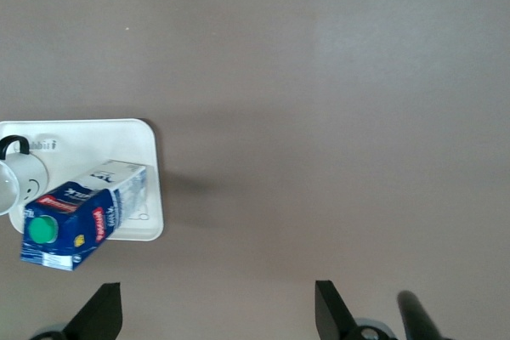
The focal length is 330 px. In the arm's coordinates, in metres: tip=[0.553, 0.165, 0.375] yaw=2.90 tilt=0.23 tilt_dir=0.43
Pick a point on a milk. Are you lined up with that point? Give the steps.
Milk: at (81, 218)
Going straight down, the gripper lands at: (272, 145)
Offset right in the picture ≈ -0.217 m
Offset up in the picture ≈ -0.060 m
Picture right, in the arm's axes = (cos(yaw), sin(yaw)) = (cos(2.90), sin(2.90)) = (-0.971, 0.239)
Picture up, in the arm's axes = (-sin(yaw), cos(yaw)) = (-0.239, -0.971)
Move = offset right × picture right + offset up × picture up = -0.217 × (-0.971, 0.239) + (-0.060) × (-0.239, -0.971) = (0.225, 0.006) m
Goal = tip + move = (0.553, 0.165) + (0.225, 0.006) = (0.778, 0.171) m
Length of the move = √(0.225² + 0.006²) = 0.225 m
Lined up (within 0.02 m)? 0.225 ≥ 0.02, so no
